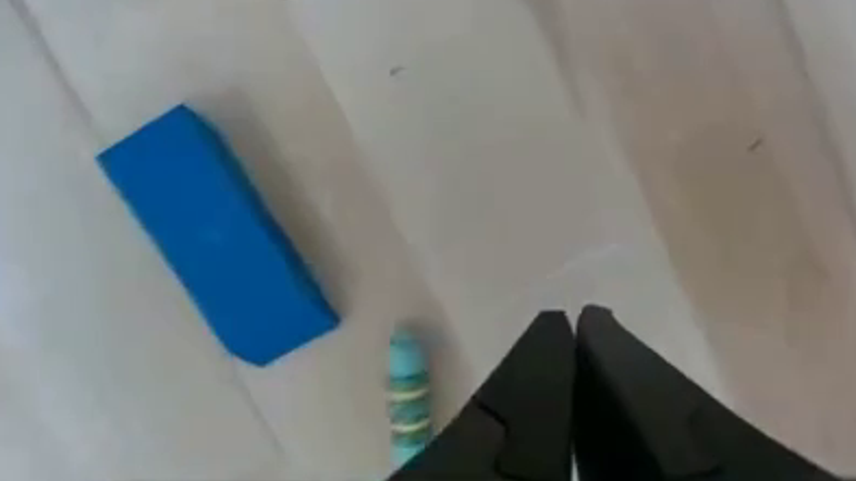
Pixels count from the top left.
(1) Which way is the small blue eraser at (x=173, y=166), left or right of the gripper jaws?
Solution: Left.
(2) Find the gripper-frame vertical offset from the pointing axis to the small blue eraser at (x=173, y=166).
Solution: Jog 2.0 cm up.
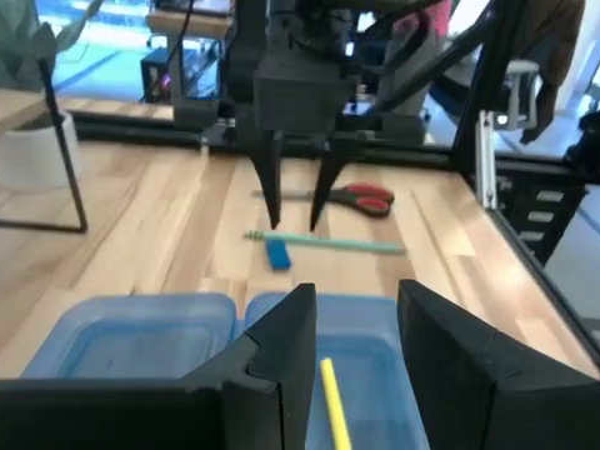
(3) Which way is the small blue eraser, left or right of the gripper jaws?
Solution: Left.
